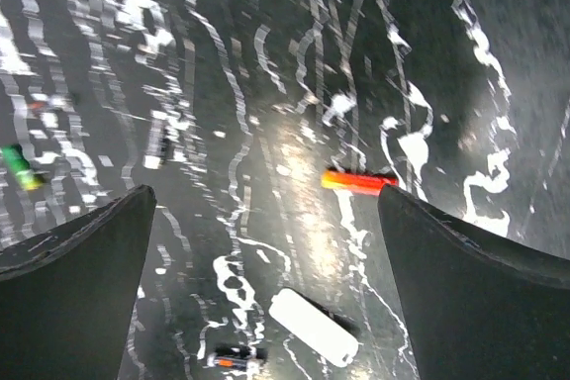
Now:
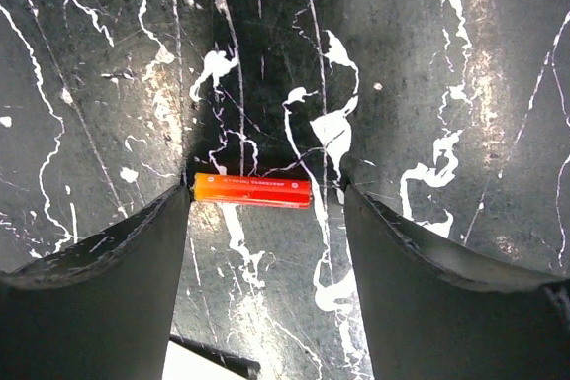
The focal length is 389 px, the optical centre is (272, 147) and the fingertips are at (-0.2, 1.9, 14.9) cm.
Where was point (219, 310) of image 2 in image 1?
[332, 274]
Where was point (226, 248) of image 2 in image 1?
[339, 226]
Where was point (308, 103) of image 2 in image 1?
[398, 129]
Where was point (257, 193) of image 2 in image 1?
[362, 184]
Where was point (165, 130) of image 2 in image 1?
[308, 143]
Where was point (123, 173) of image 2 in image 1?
[279, 169]
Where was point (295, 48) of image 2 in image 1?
[389, 94]
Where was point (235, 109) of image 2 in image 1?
[352, 132]
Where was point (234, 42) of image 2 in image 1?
[352, 90]
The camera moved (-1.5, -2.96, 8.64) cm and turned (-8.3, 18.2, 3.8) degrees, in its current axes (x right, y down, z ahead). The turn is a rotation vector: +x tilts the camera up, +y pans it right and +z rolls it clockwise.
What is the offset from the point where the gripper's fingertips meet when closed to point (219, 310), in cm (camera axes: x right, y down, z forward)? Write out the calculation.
Same point in image 1: (332, 274)
Lens distortion: small
Corrected for the turn = (332, 274) rotated by (8.3, -18.2, -3.8) degrees = (214, 214)
Disparity in y = 214 - 310 = -96 px
Pixels from centre = 214 - 147 = 67 px
Depth = (focal length * move down - pixels from centre * move ahead) / disparity = (389 * (-2.96) - 67 * 8.64) / (-96) = (-1151.44 - 578.88) / (-96) = -1730.32 / (-96) = 18.0 cm
Right of the camera = (x - centre x) * depth / focal length = (219 - 272) * 18.0 / 389 = -2.5 cm
Down from the camera = (y - centre y) * depth / focal length = (310 - 147) * 18.0 / 389 = 7.5 cm
Offset = (right, down, depth) - fingertips = (-2.5, 7.5, 18.0) - (-0.2, 1.9, 14.9) = (-2.3, 5.6, 3.1) cm
Would the fingertips close on that exact spot? no
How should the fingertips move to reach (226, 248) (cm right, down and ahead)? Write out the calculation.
Same point in image 1: (339, 226)
Lens distortion: small
Corrected for the turn = (339, 226) rotated by (8.3, -18.2, -3.8) degrees = (217, 168)
Disparity in y = 168 - 248 = -80 px
Pixels from centre = 168 - 147 = 21 px
Depth = (focal length * move down - pixels from centre * move ahead) / disparity = (389 * (-2.96) - 21 * 8.64) / (-80) = (-1151.44 - 181.44) / (-80) = -1332.88 / (-80) = 16.7 cm
Right of the camera = (x - centre x) * depth / focal length = (226 - 272) * 16.7 / 389 = -2.0 cm
Down from the camera = (y - centre y) * depth / focal length = (248 - 147) * 16.7 / 389 = 4.3 cm
Offset = (right, down, depth) - fingertips = (-2.0, 4.3, 16.7) - (-0.2, 1.9, 14.9) = (-1.8, 2.4, 1.8) cm
Would the fingertips close on that exact spot? no
